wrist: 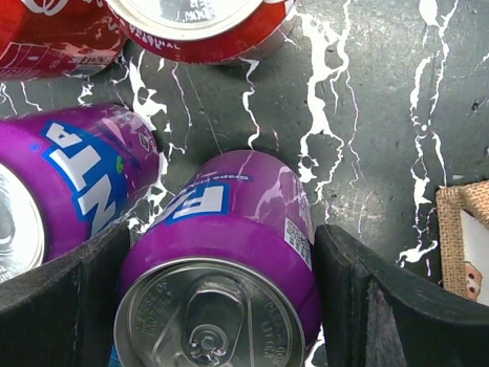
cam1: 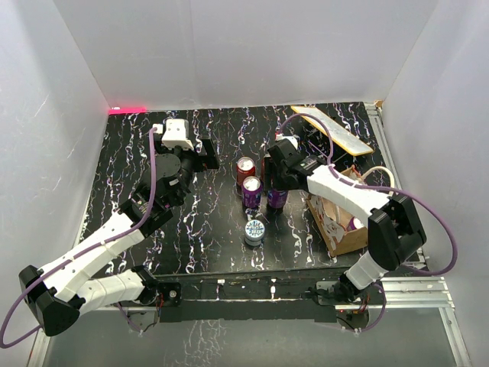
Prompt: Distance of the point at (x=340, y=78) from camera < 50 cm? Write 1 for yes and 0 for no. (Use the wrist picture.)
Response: 1

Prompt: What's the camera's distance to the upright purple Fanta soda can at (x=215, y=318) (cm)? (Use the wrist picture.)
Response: around 11.1 cm

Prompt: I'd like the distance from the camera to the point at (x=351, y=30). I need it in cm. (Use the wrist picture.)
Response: around 21.2 cm

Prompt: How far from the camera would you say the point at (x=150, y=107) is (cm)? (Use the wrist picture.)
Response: around 23.3 cm

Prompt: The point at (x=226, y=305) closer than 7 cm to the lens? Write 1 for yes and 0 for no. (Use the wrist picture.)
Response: 0

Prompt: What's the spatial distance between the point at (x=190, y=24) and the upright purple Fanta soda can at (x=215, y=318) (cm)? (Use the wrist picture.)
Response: around 7.9 cm

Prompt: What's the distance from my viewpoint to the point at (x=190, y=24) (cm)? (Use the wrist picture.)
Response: around 11.1 cm

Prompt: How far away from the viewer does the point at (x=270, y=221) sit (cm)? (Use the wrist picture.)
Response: around 12.6 cm

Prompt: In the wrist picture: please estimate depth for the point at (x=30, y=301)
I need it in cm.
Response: around 7.9 cm

